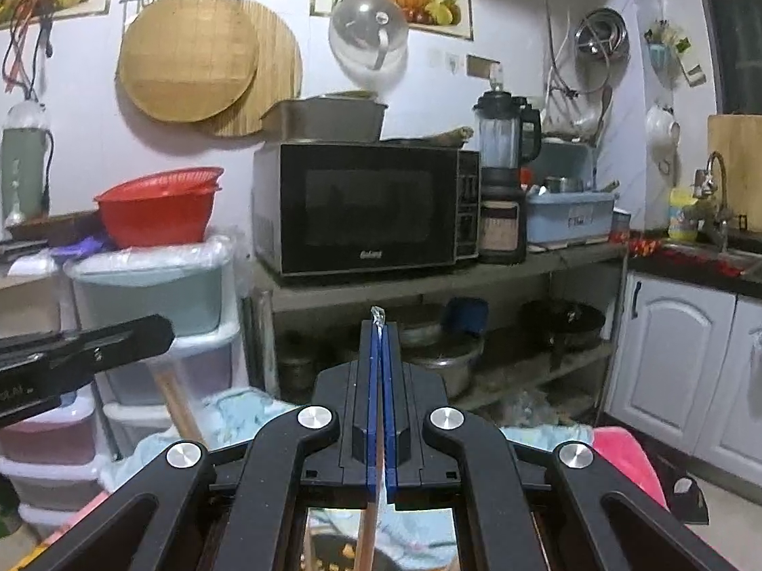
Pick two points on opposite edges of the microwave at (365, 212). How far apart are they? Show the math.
Actual span ~ 26.2 cm
Edges: (365, 143), (365, 272)
Span in pixels = 272 - 143 = 129 px
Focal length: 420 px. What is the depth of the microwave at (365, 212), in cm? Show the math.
Depth = focal length * actual span / span in pixels = 420 * 26.2 / 129 = 85.3 cm
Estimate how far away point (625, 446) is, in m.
0.548
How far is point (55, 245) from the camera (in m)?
0.670
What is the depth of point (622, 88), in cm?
145.2
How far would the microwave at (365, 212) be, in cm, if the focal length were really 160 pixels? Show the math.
Depth = focal length * actual span / span in pixels = 160 * 26.2 / 129 = 32.5 cm
